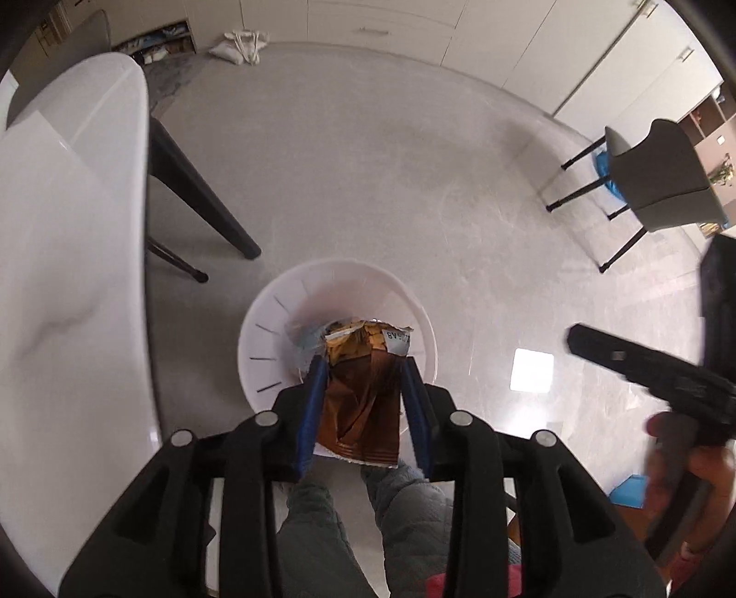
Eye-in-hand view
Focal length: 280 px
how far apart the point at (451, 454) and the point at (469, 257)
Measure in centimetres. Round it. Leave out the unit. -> 100
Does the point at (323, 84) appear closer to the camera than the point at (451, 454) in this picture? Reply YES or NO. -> NO
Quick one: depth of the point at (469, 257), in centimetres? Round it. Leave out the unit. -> 97
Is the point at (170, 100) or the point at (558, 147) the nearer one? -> point at (170, 100)
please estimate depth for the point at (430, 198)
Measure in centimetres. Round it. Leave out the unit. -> 101
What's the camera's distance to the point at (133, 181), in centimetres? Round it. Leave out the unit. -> 13
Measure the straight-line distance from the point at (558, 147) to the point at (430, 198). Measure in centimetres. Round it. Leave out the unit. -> 107
